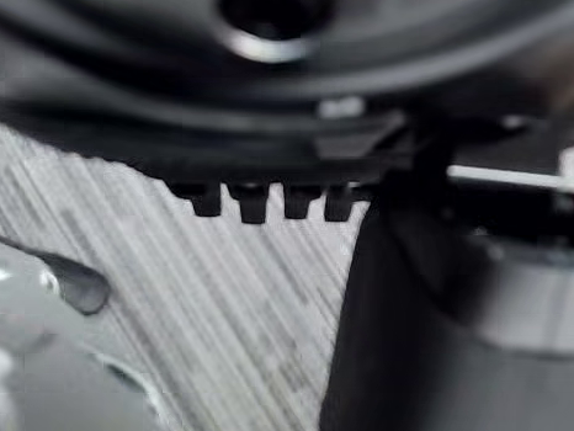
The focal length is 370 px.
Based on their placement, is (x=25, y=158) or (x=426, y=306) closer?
(x=426, y=306)

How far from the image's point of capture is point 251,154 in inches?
2.11

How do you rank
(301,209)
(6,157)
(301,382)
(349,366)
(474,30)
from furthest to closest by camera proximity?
(301,382), (6,157), (301,209), (349,366), (474,30)

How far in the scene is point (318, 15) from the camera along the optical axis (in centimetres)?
4.1

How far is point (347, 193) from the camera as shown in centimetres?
9.1

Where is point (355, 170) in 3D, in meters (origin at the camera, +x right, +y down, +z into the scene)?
(0.012, -0.008, 0.065)

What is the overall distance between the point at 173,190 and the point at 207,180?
0.03 metres

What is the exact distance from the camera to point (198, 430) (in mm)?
512

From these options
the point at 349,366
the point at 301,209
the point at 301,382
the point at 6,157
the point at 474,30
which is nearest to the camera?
the point at 474,30

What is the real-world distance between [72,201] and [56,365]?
41.6 centimetres

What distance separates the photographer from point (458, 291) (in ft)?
0.14

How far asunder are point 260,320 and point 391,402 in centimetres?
54.5

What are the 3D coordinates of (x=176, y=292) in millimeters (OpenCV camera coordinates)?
(-164, 117, 537)

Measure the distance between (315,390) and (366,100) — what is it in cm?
61.8

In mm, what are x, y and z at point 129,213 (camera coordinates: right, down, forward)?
(-231, -1, 534)

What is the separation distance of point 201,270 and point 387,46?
1.781 ft

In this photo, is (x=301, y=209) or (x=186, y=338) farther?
(x=186, y=338)

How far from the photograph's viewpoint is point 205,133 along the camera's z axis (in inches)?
1.87

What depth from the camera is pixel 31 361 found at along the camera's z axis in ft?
0.47

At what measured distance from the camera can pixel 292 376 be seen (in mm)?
574

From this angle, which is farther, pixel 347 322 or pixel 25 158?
pixel 25 158

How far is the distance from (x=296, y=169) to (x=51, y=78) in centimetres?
3.5

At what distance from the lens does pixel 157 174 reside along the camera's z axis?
0.244 feet
